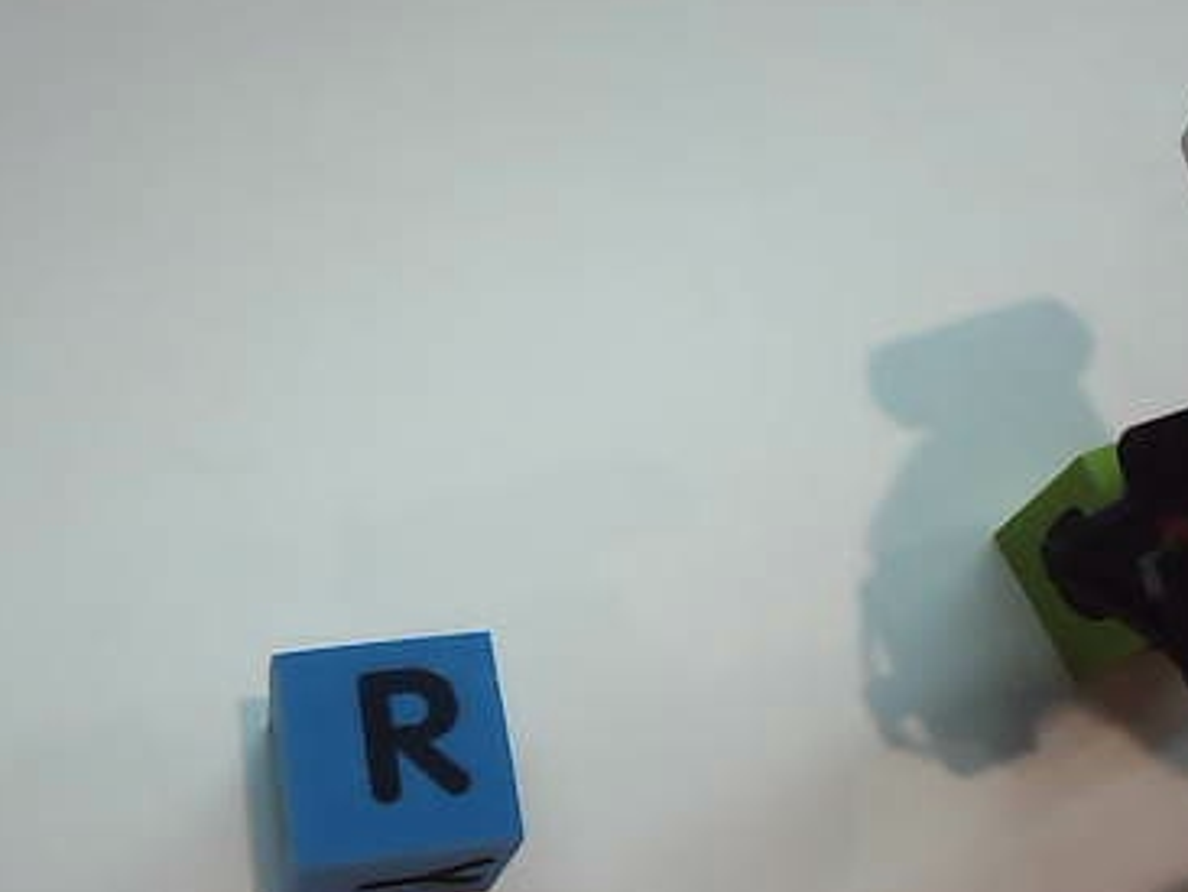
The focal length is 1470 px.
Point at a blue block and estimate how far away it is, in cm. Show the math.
Location: (391, 767)
Opposite edges: (280, 787), (509, 757)
Apparent span = √((509 − 280)² + (787 − 757)²) = 231 px
Physical span ≈ 5.1 cm
Depth = focal length × physical span ÷ apparent span = 1470 × 5.1 ÷ 231 = 32.5 cm
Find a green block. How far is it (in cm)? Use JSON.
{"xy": [1037, 540], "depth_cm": 42.9}
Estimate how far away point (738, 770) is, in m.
0.397
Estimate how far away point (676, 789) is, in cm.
39.1
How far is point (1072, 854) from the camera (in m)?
0.409
